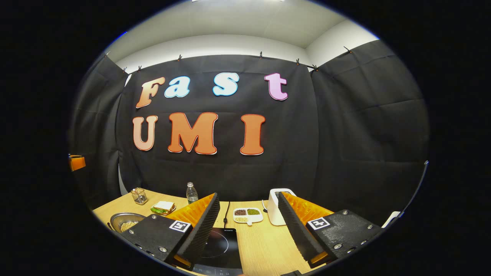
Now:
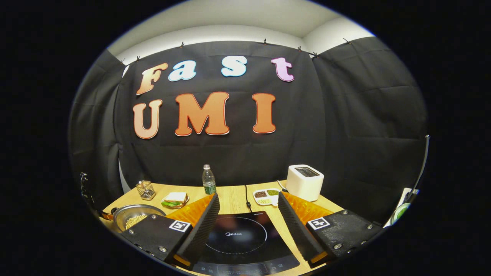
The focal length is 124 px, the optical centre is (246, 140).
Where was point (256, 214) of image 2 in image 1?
[226, 231]
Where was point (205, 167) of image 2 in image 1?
[189, 184]
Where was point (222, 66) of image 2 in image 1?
[214, 85]
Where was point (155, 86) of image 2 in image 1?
[152, 100]
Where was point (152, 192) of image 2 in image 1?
[144, 198]
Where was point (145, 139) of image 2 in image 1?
[142, 150]
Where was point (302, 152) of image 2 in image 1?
[290, 174]
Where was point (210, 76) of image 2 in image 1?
[201, 95]
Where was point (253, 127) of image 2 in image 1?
[241, 148]
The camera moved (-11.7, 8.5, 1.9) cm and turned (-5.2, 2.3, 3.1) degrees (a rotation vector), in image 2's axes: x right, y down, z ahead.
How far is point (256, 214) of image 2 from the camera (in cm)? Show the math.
Same point in image 1: (226, 231)
Lens distortion: too large to triangulate
Estimated depth ≈ 38.8 cm
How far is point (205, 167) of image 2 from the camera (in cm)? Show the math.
Same point in image 1: (189, 184)
Lens distortion: too large to triangulate
Estimated depth ≈ 54.0 cm
